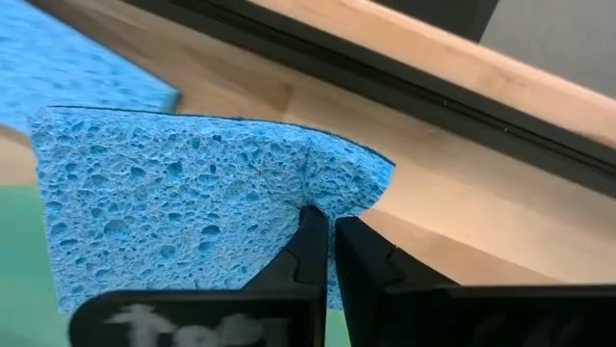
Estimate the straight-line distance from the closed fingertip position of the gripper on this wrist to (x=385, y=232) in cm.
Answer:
7.5

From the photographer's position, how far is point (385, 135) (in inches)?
6.42

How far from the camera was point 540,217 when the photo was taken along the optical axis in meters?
0.166

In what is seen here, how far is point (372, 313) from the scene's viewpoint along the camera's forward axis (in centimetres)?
6.7

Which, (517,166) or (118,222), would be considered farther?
(517,166)

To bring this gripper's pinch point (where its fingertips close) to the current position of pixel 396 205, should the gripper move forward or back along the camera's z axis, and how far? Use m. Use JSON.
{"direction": "forward", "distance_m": 0.062}

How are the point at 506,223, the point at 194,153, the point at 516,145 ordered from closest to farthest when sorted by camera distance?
the point at 194,153 < the point at 516,145 < the point at 506,223

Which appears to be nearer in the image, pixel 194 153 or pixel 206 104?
pixel 194 153

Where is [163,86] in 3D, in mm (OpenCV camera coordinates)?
(-70, -43, 153)

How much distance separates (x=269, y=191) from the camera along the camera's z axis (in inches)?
4.90

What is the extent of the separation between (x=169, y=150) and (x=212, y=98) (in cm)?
5.6

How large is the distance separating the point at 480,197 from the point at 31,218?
0.262 meters

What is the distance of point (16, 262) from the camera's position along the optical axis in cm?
19.8

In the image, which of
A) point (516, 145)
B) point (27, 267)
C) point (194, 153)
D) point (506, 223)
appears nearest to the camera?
point (194, 153)

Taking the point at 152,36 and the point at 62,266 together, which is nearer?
the point at 62,266

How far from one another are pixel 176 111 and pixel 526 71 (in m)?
0.178

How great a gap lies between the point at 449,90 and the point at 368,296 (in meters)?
0.108

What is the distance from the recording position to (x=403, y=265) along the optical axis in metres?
0.068

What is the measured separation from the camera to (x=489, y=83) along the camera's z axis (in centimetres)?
15.1

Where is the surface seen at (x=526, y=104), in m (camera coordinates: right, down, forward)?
(0.108, -0.034, 0.153)

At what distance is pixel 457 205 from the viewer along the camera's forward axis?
0.168 m

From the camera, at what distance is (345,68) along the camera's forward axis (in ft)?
0.469

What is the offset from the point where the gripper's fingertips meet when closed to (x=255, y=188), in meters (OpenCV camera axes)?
(-0.031, -0.013, 0.015)

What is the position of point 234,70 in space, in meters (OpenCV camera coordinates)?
(-0.037, -0.053, 0.162)

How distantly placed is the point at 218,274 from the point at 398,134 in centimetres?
10.9

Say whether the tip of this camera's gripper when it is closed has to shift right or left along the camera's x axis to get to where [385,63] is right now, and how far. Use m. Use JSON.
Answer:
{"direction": "right", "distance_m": 0.025}

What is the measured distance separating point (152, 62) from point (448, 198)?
17.2 cm
